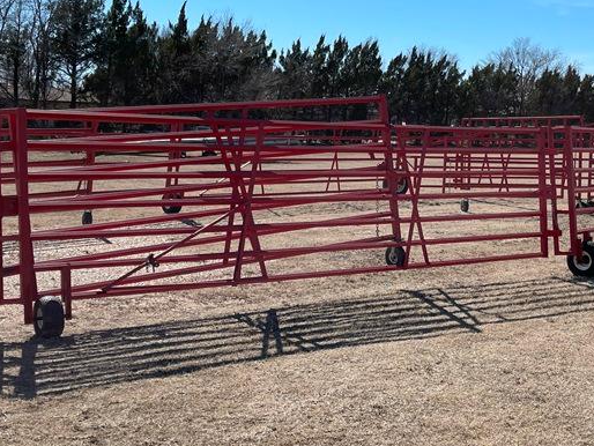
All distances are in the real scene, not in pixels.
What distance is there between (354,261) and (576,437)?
17.0ft

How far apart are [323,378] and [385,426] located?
863mm

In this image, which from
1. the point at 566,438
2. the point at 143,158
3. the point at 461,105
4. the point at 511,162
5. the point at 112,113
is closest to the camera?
the point at 566,438

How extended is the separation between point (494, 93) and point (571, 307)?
193ft

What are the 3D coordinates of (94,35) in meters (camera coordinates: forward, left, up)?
(43.81, 11.64, 10.87)

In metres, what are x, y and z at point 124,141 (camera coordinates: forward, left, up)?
(6.32, 1.42, 0.68)

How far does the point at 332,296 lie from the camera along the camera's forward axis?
7.32 metres

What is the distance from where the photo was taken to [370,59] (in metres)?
54.8

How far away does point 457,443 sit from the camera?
4.00 meters

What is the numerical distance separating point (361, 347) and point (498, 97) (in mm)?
60706

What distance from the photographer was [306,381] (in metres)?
4.98

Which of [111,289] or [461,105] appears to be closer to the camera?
[111,289]

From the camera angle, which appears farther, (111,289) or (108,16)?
(108,16)

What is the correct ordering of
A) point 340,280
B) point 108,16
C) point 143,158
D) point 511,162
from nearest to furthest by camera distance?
point 340,280, point 511,162, point 143,158, point 108,16

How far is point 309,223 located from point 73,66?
132 ft

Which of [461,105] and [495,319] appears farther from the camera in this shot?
[461,105]

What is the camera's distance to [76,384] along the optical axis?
16.5 ft

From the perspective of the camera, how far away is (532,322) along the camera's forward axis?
6366 millimetres

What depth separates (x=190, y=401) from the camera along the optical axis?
466 cm

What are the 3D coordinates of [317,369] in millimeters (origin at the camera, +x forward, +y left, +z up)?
(5228, -147, -994)

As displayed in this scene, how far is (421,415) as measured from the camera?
14.4 feet

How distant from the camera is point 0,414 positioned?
14.9ft

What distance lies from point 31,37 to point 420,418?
43.7 meters
